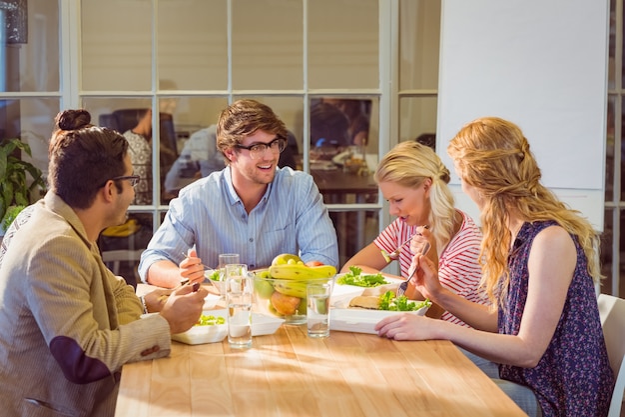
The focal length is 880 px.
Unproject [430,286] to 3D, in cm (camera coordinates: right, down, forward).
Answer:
(34, 22, 250)

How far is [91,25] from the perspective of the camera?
4371 mm

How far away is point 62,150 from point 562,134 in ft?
8.19

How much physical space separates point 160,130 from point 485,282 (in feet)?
7.54

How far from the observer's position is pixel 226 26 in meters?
4.42

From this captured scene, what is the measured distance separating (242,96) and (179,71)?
34 centimetres

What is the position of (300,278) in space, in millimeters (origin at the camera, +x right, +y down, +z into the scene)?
(-32, 180, 2258)

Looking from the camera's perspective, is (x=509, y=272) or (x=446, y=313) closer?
(x=509, y=272)

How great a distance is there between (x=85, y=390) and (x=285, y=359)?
1.54 feet

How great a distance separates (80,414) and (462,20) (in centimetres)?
269

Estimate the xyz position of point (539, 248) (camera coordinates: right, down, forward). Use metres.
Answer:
(0.55, 0.10, 2.13)

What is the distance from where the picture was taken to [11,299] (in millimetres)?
1914

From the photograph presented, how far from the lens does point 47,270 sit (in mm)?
1854

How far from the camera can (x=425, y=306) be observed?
233cm

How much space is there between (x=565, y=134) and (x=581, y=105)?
14 centimetres

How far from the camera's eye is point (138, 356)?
194 cm

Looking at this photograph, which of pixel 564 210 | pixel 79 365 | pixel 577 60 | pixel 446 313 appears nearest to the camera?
pixel 79 365

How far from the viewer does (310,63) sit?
443cm

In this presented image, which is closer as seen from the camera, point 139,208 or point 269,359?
point 269,359

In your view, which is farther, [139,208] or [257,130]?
[139,208]

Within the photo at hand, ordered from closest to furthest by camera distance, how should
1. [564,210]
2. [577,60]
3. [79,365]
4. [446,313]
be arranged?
[79,365]
[564,210]
[446,313]
[577,60]

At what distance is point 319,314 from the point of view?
2.14 meters

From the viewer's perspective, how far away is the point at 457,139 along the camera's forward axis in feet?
7.56
